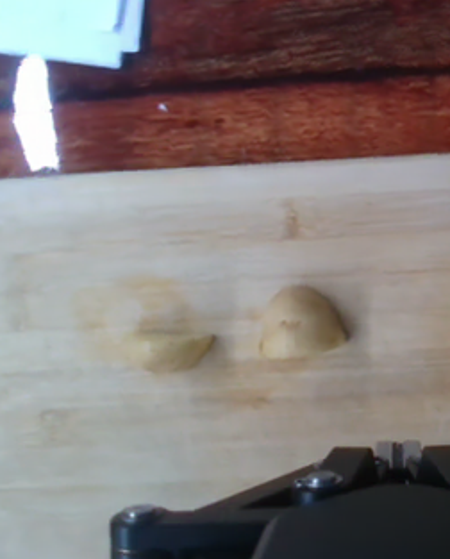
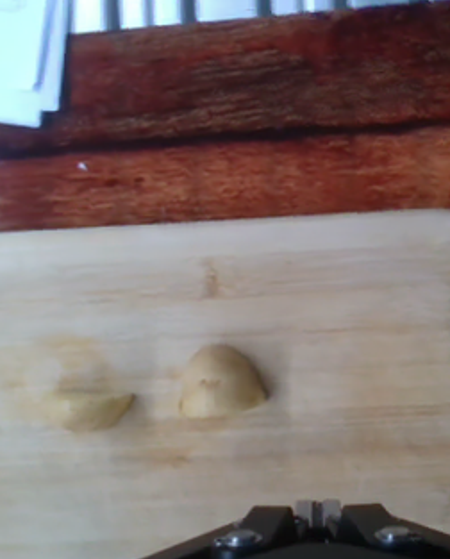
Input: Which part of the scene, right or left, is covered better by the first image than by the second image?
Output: left
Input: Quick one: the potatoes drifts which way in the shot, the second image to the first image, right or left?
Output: right
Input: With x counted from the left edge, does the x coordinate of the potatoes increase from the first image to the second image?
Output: no
